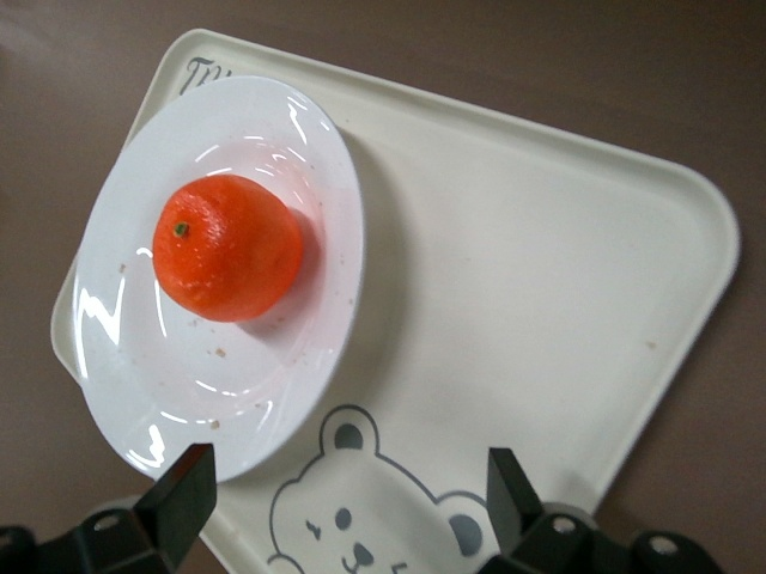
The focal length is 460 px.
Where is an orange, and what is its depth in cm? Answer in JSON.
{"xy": [228, 245], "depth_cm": 21.5}
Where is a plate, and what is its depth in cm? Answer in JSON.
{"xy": [171, 379], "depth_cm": 28.4}
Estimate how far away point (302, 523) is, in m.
0.230
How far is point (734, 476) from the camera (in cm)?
15.7
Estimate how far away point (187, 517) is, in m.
0.128
